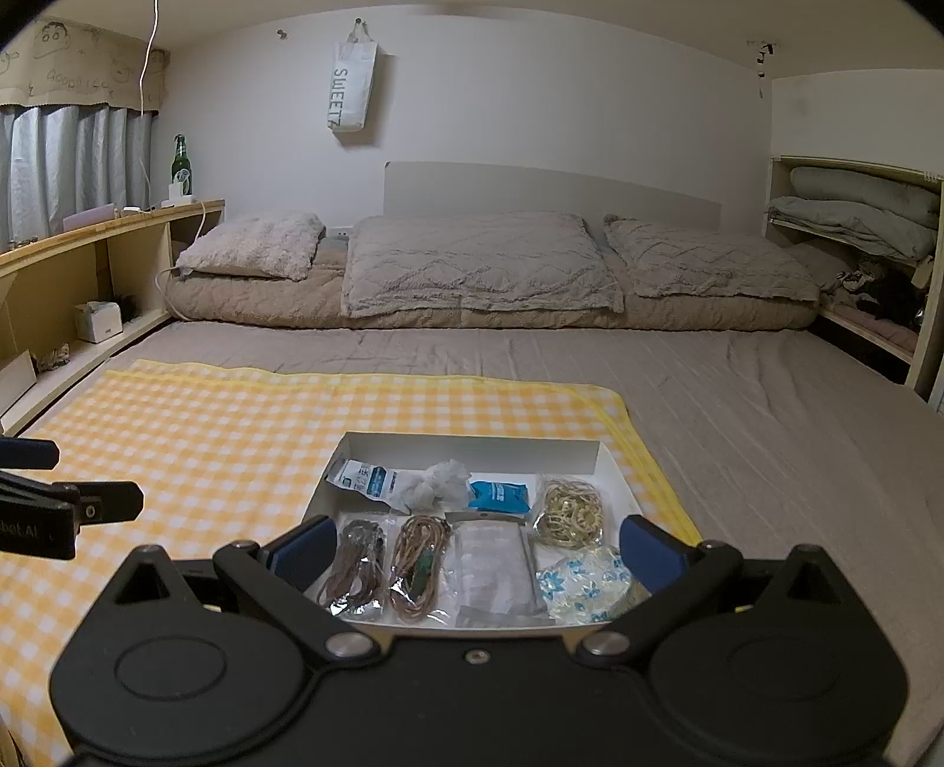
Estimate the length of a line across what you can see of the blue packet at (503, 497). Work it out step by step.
Real size ≈ 5.9 cm
Edge pixels: (473, 494), (527, 500)
Size in pixels = √((527 − 473)² + (500 − 494)²) = 54 px
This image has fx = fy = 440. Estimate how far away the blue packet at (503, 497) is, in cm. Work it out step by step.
Distance from the camera = focal length × real size ÷ size in pixels = 440 × 5.9 ÷ 54 = 48.1 cm
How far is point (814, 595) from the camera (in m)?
0.07
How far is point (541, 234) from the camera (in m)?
1.14
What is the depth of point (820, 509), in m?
0.46
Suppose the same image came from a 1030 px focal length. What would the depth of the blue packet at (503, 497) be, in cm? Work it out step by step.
Distance from the camera = focal length × real size ÷ size in pixels = 1030 × 5.9 ÷ 54 = 112.5 cm
